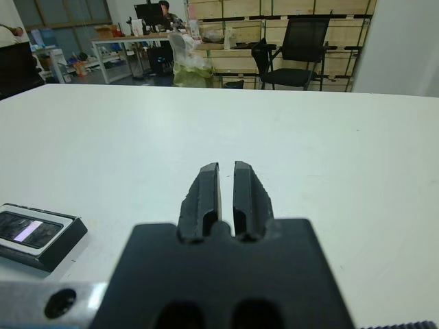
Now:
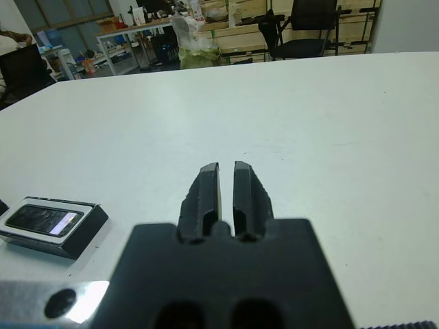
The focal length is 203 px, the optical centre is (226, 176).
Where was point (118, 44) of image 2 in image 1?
[113, 50]
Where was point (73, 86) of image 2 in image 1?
[63, 89]
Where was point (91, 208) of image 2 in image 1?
[72, 221]
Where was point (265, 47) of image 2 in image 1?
[257, 72]
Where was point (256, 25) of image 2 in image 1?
[250, 50]
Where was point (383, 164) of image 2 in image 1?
[355, 197]
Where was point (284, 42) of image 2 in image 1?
[274, 69]
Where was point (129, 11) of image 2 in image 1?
[128, 22]
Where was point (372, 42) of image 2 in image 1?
[354, 78]
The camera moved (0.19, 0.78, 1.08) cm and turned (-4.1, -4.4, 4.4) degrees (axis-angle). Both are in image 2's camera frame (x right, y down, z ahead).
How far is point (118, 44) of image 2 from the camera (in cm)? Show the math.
Same point in image 1: (113, 50)
Lens distortion: small
Corrected for the turn = (113, 50) rotated by (4.1, 4.4, -4.4) degrees = (118, 43)
Disparity in y = 43 - 44 = -1 px, too small to triangulate
Depth by eye ≈ 424.3 cm
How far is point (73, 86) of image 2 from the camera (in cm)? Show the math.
Same point in image 1: (63, 89)
Lens distortion: small
Corrected for the turn = (63, 89) rotated by (4.1, 4.4, -4.4) degrees = (76, 89)
Disparity in x = 76 - 73 = 3 px, too small to triangulate
Depth by eye ≈ 69.0 cm
